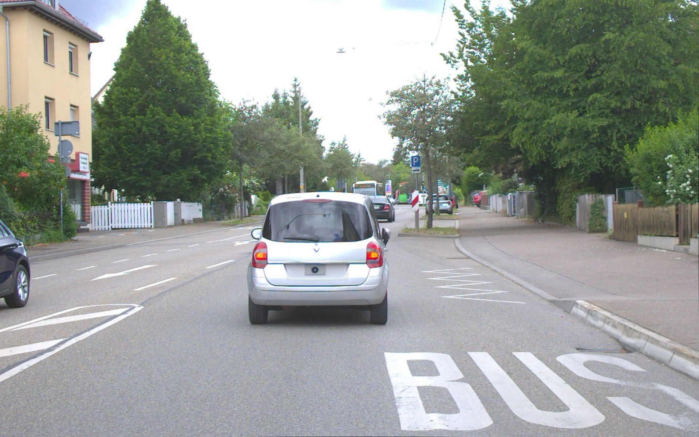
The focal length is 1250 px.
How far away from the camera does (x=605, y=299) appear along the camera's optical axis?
1648 cm

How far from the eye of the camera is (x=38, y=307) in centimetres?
1827

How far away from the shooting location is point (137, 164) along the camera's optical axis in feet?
215

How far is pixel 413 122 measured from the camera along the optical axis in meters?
43.9

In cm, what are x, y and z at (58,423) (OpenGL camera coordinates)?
(-195, -141, -844)

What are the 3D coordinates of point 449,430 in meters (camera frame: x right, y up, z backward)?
(0.66, -1.39, -8.08)

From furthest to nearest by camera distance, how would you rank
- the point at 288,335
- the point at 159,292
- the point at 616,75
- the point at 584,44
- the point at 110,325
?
1. the point at 584,44
2. the point at 616,75
3. the point at 159,292
4. the point at 110,325
5. the point at 288,335

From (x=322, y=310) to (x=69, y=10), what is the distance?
148 feet

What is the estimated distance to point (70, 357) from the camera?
11.9 meters

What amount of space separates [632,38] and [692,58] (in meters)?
3.54

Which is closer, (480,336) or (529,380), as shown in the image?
(529,380)

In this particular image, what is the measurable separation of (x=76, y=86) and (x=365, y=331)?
43.0m

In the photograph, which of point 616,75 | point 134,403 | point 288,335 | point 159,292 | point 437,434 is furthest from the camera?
point 616,75

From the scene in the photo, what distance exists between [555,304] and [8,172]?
918 inches

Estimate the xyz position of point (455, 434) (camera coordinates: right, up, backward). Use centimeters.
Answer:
(70, -142, -805)

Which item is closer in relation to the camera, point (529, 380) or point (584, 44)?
point (529, 380)

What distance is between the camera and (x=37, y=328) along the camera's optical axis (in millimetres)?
14952

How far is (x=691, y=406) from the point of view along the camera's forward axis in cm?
908

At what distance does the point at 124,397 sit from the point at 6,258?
327 inches

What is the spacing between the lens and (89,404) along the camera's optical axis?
9.24 metres

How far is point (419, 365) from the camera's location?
11.2 meters

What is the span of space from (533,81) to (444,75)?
3568 millimetres

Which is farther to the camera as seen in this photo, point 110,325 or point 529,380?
point 110,325
